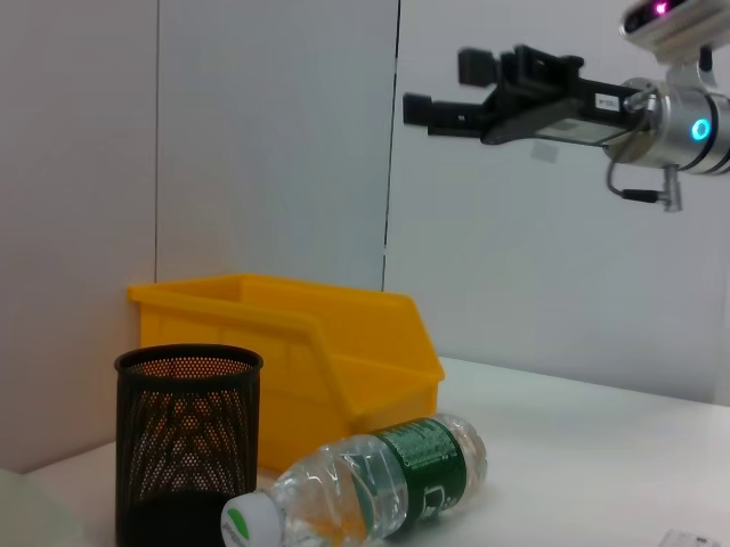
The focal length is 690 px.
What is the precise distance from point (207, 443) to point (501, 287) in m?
0.539

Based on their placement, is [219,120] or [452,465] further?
[219,120]

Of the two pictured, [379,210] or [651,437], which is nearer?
[651,437]

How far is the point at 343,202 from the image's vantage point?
813mm

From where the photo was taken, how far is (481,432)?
0.610m

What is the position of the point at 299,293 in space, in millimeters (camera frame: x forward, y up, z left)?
(617, -15, 51)

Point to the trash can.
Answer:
(343, 354)

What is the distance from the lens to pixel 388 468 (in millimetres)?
399

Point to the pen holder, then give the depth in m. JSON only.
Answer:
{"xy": [188, 446], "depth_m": 0.372}

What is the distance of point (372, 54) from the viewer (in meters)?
0.828

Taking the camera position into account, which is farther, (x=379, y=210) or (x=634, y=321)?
(x=379, y=210)

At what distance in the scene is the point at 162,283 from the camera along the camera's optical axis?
57.3cm

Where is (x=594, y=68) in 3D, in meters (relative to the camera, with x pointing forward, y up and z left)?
(0.773, 0.229, -0.262)

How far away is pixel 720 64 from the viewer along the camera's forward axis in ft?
2.363

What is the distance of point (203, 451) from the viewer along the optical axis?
1.230 feet

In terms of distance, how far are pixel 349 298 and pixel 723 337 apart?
1.397ft

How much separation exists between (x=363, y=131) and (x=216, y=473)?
537 mm

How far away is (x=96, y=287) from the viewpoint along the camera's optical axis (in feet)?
1.704

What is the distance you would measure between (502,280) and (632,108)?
388 millimetres
